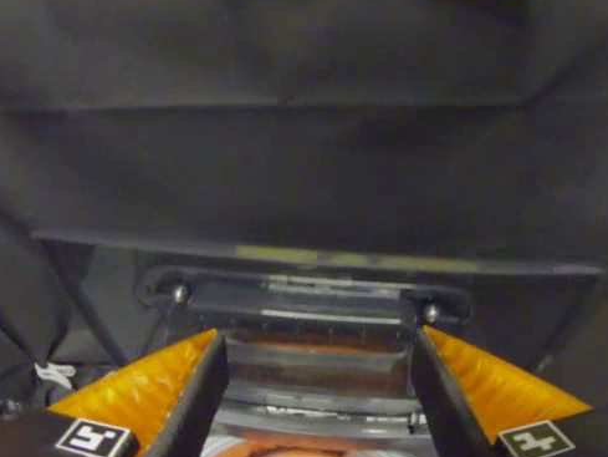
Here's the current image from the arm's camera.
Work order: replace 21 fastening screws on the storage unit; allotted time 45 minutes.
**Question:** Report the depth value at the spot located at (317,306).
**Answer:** roughly 0.213 metres

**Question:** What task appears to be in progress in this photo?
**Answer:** Positioning a gripper near a transparent object

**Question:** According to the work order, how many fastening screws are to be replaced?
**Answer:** The work order calls for 21 fastening screws to be replaced.

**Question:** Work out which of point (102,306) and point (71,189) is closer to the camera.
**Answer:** point (102,306)

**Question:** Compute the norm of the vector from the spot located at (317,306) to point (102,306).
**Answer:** roughly 0.163 metres

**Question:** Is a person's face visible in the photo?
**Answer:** No, no face is visible.

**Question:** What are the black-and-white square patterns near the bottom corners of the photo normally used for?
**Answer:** Such printed markers are normally used to let a camera track position and orientation.

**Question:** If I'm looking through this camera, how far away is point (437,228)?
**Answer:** roughly 0.614 metres

